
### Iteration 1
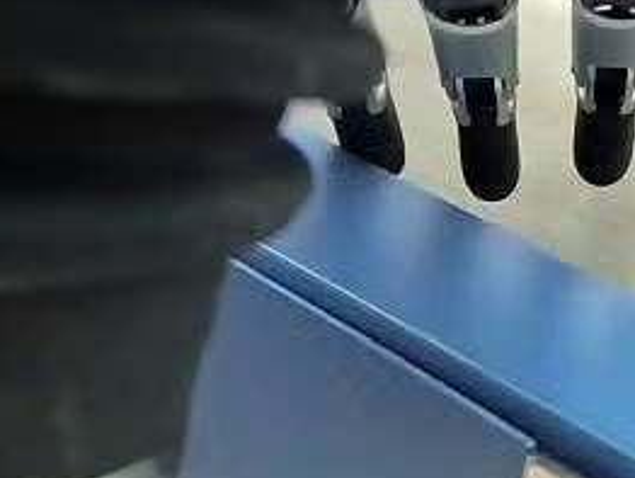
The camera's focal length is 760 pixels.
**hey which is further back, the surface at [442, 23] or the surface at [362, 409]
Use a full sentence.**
As for the surface at [442, 23] and the surface at [362, 409], the farther away is the surface at [442, 23].

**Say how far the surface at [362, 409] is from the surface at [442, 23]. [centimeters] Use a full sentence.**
The actual distance between the surface at [362, 409] and the surface at [442, 23] is close to 7.0 centimeters.

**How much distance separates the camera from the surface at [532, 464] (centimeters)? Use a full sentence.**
The surface at [532, 464] has a depth from the camera of 9.2 centimeters.


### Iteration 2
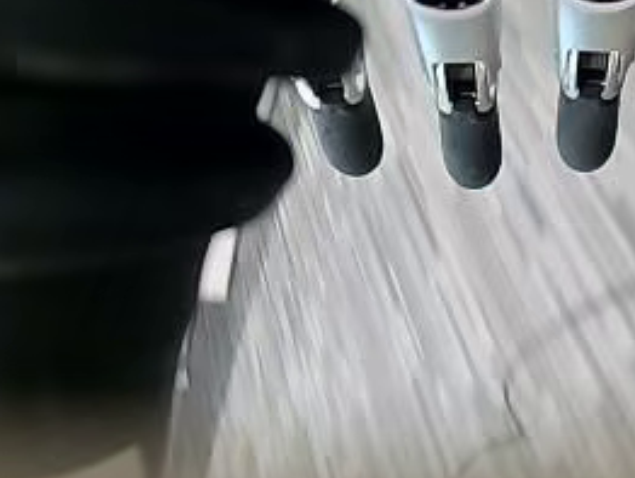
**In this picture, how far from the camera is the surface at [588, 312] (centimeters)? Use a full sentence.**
The range from the camera to the surface at [588, 312] is 109.7 centimeters.

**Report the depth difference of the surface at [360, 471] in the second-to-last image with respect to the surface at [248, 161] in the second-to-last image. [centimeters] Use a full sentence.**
With the surface at [248, 161] in the second-to-last image set to zero depth, the surface at [360, 471] in the second-to-last image sits at 5.7 centimeters.

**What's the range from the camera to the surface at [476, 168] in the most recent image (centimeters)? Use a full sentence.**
The camera is separated from the surface at [476, 168] in the most recent image by 20.7 centimeters.

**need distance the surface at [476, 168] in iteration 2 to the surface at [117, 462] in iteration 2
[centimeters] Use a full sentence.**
The distance separating the surface at [476, 168] in iteration 2 and the surface at [117, 462] in iteration 2 is roughly 15.8 centimeters.

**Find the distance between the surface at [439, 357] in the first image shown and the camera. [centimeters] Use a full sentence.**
The camera depth at the surface at [439, 357] in the first image shown is 10.0 centimeters.

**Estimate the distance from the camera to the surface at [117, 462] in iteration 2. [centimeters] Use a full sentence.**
Seen from the camera, the surface at [117, 462] in iteration 2 lies at a depth of 6.5 centimeters.

